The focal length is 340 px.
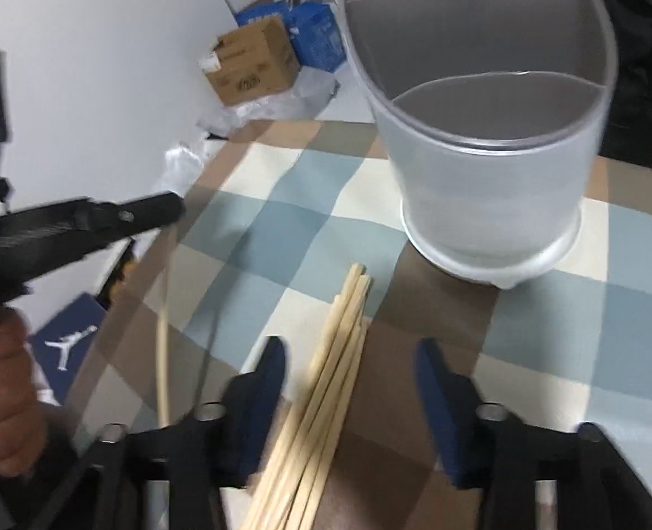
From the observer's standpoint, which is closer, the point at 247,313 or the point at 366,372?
the point at 366,372

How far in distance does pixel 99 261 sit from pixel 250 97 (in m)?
0.710

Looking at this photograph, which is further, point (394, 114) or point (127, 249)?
point (127, 249)

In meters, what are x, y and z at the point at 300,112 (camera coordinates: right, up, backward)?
(-0.087, 0.478, -1.001)

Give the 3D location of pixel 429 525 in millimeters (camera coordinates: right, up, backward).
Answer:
(46, -124, -122)

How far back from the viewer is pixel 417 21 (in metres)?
0.117

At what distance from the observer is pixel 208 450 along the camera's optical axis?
0.213ft

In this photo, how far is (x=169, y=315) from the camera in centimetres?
24.8

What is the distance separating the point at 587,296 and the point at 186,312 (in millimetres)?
267

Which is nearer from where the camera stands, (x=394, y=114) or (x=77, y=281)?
(x=394, y=114)

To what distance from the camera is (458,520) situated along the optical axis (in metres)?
0.119

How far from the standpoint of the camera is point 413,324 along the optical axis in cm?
18.0

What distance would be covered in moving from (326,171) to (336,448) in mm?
204

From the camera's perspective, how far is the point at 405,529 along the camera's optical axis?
0.410ft

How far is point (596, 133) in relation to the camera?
0.090 m

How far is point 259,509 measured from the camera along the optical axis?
0.493 ft

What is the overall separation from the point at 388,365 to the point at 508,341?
6.4cm

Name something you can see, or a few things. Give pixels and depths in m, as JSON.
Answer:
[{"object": "checked tablecloth", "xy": [644, 271], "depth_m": 0.137}, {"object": "grey divided holder", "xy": [488, 182], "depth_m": 0.110}]
